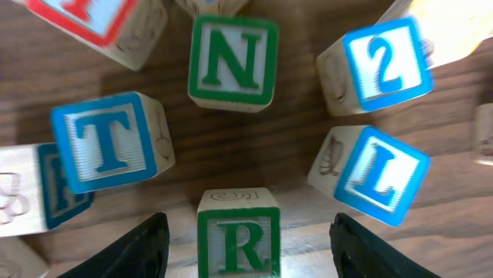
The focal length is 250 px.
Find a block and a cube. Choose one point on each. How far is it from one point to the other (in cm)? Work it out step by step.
Block: pixel (239, 242), depth ≈ 8.9 cm
Cube: pixel (112, 132), depth ≈ 8.4 cm
Difference in the image plane ≈ 5.8 cm
Depth difference = 8.9 − 8.4 = 0.5 cm
Total distance = √(difference in the image plane² + depth difference²) = √(5.8² + 0.5²) = 5.8 cm
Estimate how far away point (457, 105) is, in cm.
12.8
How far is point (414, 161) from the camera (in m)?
0.094
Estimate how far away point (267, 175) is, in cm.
12.0
